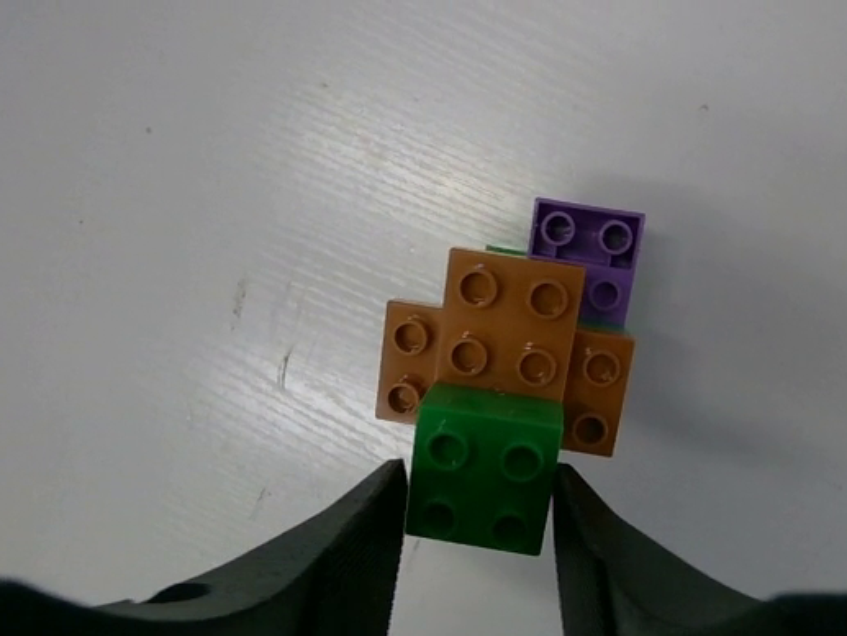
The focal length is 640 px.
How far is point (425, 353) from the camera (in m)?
0.161
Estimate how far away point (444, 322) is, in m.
0.152
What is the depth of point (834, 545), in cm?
23.7
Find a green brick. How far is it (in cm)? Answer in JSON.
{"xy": [484, 443], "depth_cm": 14.0}
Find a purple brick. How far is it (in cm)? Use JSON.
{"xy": [590, 236], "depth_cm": 18.4}
